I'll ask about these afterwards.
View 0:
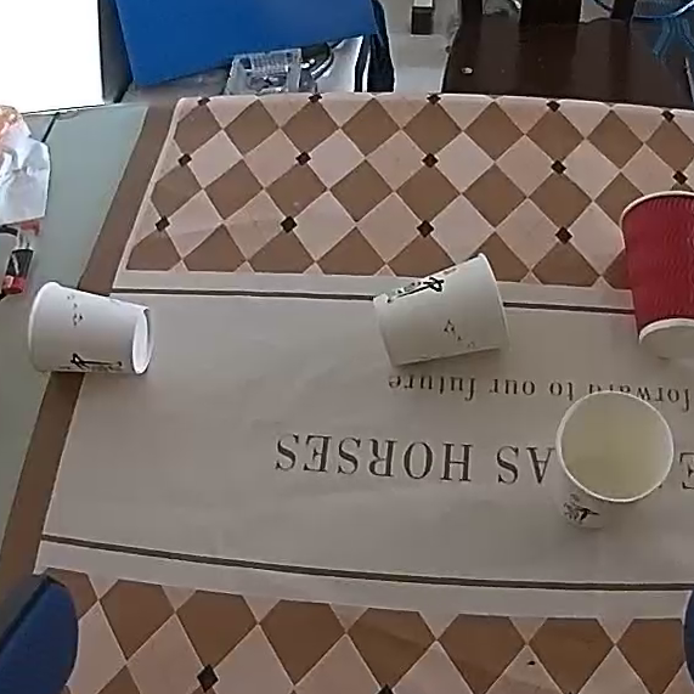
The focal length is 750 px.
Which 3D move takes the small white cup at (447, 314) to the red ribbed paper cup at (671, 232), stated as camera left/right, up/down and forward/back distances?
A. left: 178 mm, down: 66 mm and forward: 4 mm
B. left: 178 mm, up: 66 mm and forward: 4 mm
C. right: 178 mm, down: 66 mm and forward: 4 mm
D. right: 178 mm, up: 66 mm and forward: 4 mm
D

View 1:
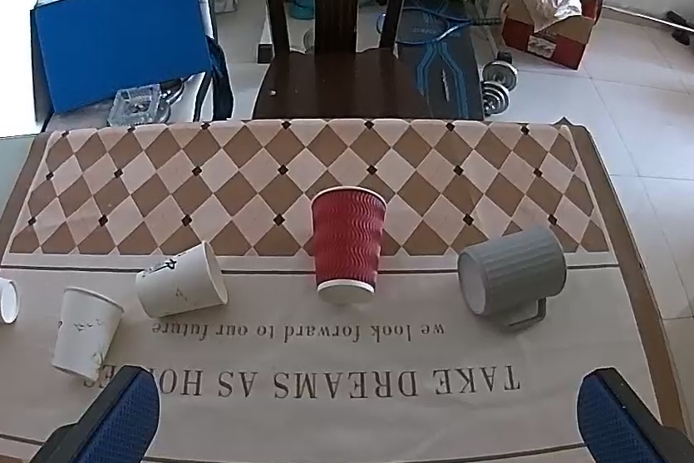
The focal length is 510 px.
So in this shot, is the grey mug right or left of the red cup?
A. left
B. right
B

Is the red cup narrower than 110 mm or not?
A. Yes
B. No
A

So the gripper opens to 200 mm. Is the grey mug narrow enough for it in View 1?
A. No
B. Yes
B

